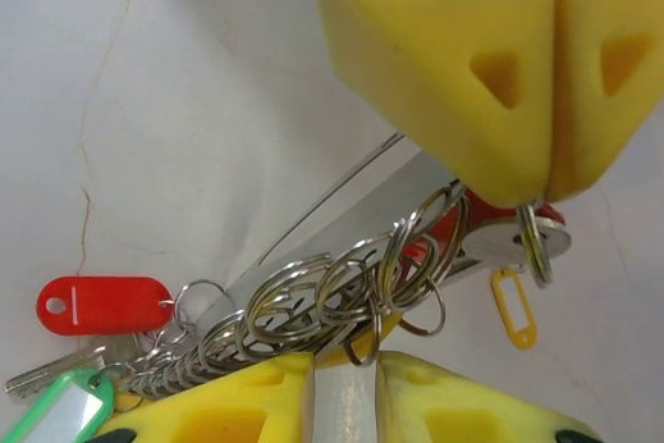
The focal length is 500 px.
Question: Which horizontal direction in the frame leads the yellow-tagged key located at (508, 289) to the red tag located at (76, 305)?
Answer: left

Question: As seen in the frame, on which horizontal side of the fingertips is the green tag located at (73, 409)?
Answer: left

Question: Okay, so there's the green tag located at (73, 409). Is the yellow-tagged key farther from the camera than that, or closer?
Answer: farther

